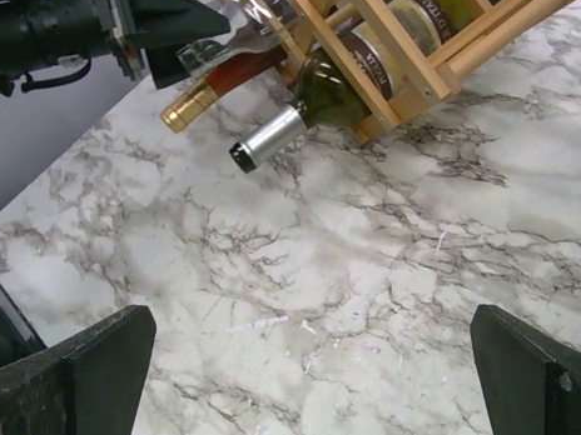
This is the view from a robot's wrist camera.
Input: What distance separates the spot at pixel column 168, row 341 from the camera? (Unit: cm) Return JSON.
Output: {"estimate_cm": 50.3}
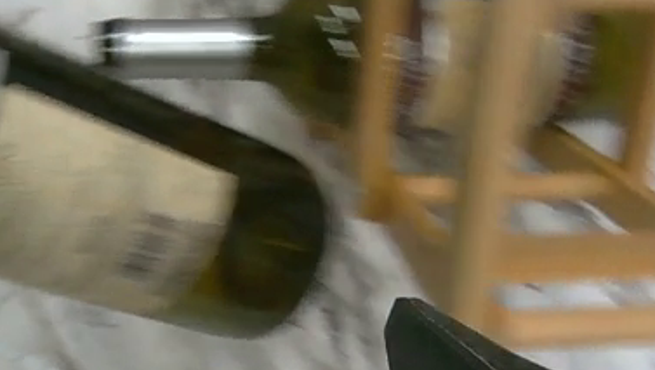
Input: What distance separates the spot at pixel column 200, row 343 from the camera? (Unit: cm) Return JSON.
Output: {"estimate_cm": 37.7}
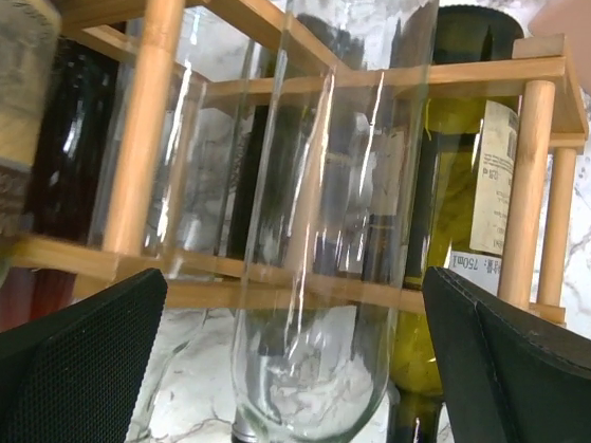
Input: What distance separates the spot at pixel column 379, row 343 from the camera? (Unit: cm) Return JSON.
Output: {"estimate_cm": 18.8}
